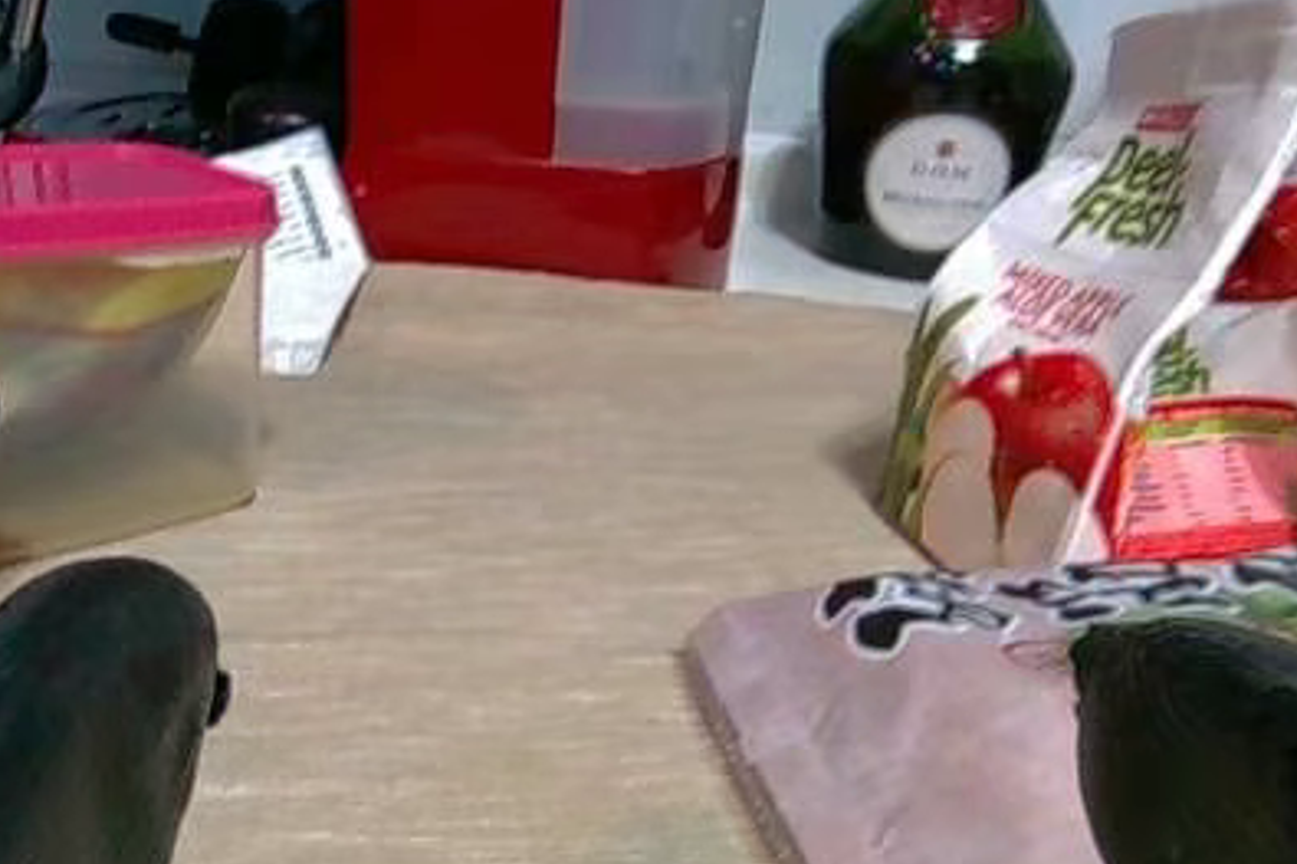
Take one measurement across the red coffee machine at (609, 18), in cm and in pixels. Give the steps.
Real span ≈ 13.8 cm
Endpoints: (352, 18), (756, 18)
Span in the image = 756 - 352 = 404 px
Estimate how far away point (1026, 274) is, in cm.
28.6
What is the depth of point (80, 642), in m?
0.083
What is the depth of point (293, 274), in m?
0.409
